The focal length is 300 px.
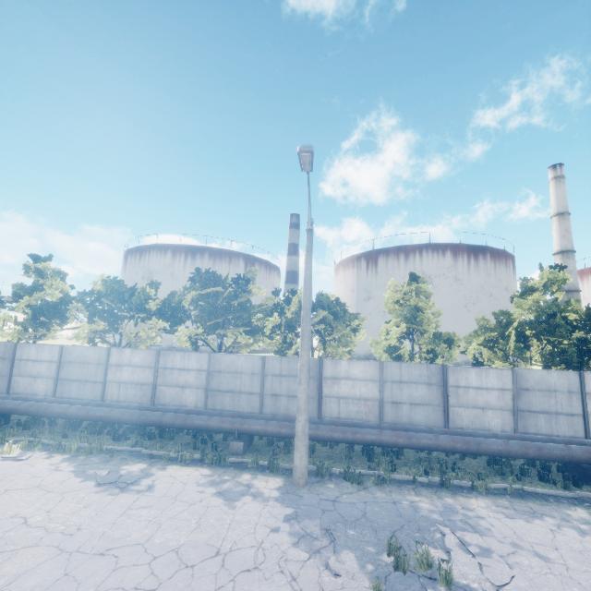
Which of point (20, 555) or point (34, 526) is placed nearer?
point (20, 555)

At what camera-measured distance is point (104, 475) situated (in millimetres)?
9453

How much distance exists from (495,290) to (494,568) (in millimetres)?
83409

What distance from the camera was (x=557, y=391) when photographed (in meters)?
13.3

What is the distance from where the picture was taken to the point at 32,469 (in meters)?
9.69

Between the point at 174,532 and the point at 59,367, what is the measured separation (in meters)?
14.0

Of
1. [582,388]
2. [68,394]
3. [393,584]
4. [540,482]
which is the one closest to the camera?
[393,584]

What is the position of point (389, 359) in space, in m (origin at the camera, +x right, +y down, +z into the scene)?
(5.52, 3.78, 17.39)

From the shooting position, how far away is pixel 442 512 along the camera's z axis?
27.1 ft

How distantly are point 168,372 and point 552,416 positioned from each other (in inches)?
722

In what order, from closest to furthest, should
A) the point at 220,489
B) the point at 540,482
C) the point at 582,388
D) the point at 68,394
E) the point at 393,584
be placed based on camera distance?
the point at 393,584 < the point at 220,489 < the point at 540,482 < the point at 582,388 < the point at 68,394

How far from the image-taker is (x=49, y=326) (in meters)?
23.5

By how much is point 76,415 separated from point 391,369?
1422cm

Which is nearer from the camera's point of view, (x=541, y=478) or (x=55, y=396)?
(x=541, y=478)

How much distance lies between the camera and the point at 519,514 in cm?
829

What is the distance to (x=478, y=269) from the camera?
7450cm

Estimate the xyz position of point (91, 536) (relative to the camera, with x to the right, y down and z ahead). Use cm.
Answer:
(-457, 542, 663)

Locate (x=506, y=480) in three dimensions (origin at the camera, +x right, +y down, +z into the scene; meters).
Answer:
(7.45, 6.53, 10.43)

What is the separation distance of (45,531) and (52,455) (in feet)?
17.1

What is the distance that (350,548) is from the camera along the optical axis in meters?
6.56

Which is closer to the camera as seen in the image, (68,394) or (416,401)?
(416,401)

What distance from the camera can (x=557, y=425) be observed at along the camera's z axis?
1305 centimetres

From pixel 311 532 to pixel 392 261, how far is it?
255 ft
